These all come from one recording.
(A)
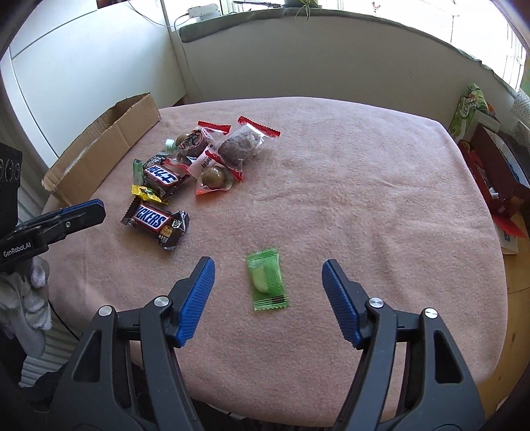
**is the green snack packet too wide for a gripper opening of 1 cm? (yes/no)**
yes

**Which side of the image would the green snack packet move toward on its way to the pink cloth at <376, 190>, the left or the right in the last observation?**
right

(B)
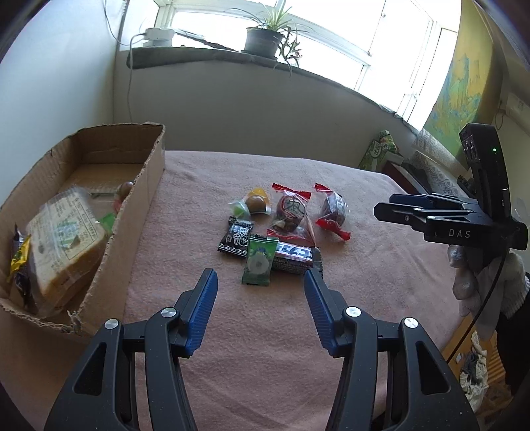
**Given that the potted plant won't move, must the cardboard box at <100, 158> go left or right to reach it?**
right

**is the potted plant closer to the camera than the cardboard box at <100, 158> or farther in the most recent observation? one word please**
farther

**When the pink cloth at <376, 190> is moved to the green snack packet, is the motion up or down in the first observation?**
down

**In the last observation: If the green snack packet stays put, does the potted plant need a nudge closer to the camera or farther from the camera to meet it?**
closer

